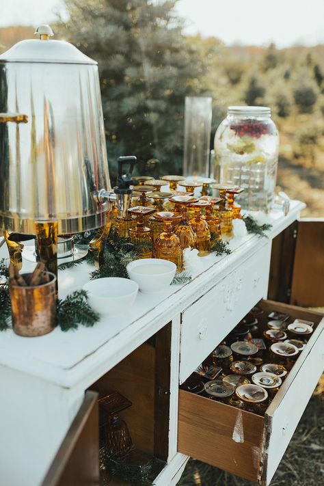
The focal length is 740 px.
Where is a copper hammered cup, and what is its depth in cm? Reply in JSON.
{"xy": [33, 307], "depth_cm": 122.4}
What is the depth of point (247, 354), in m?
1.785
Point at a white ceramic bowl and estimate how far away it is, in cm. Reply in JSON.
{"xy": [111, 294], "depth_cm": 136.6}
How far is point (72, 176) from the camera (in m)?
1.321
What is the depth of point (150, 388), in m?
1.526
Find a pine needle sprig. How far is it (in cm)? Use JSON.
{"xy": [75, 312], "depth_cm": 128.8}
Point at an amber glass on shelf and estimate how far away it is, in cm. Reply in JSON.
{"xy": [113, 425], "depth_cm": 154.7}
